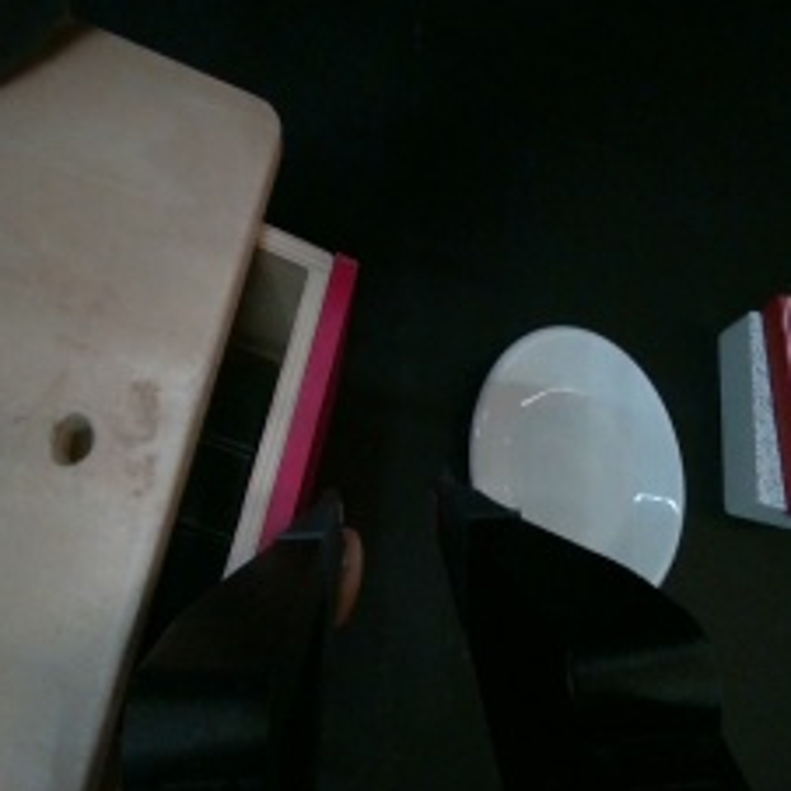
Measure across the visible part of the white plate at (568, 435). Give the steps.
True span: about 9.5 cm
Opposite edges: (484, 387), (683, 489)
Span in the image = sqrt((683 - 484)^2 + (489 - 387)^2) = 224 px
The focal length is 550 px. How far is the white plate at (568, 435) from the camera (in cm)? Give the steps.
Depth = focal length * true span / span in the image = 550 * 9.5 / 224 = 23.3 cm
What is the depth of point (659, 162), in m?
0.295
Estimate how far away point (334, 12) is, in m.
0.284
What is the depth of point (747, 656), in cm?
24.8
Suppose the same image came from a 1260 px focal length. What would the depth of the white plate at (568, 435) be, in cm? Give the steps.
Depth = focal length * true span / span in the image = 1260 * 9.5 / 224 = 53.4 cm
